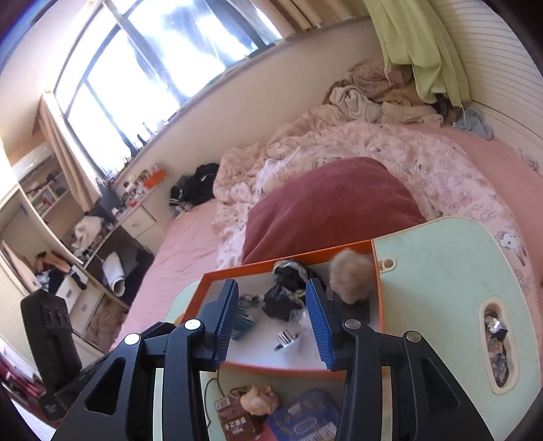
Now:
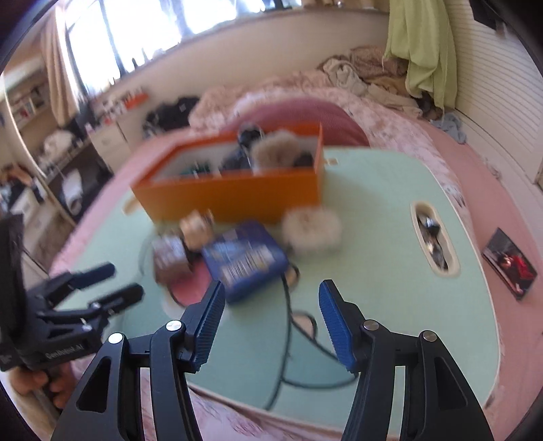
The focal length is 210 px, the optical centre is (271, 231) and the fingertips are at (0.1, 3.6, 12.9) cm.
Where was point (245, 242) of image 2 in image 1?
[312, 421]
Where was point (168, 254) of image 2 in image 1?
[234, 419]
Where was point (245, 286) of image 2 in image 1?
out of view
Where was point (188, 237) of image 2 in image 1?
[250, 410]
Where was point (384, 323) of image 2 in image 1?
out of view
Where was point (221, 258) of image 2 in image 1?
[289, 432]
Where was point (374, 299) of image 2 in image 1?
out of view
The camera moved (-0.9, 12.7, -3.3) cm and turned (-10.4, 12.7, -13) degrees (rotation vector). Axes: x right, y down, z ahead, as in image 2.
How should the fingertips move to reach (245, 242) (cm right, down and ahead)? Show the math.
In image 1: (312, 421)
Lens distortion: too large to triangulate
Depth by eye ~ 18.9 cm
Right of the camera = (x - centre x) * depth / focal length = (245 - 271) * 18.9 / 210 = -2.3 cm
Down from the camera = (y - centre y) * depth / focal length = (242 - 231) * 18.9 / 210 = 1.0 cm
Offset = (right, down, depth) - fingertips = (-2.3, 1.0, 18.9) - (0.1, 3.6, 12.9) = (-2.4, -2.6, 6.0) cm
Would closing now pinch that exact spot? no
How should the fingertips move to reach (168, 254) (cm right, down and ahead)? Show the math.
In image 1: (234, 419)
Lens distortion: too large to triangulate
Depth by eye ~ 19.9 cm
Right of the camera ~ -10.7 cm
Down from the camera ~ 2.4 cm
Offset = (right, down, depth) - fingertips = (-10.7, 2.4, 19.9) - (0.1, 3.6, 12.9) = (-10.8, -1.2, 7.0) cm
Would closing now pinch that exact spot? no
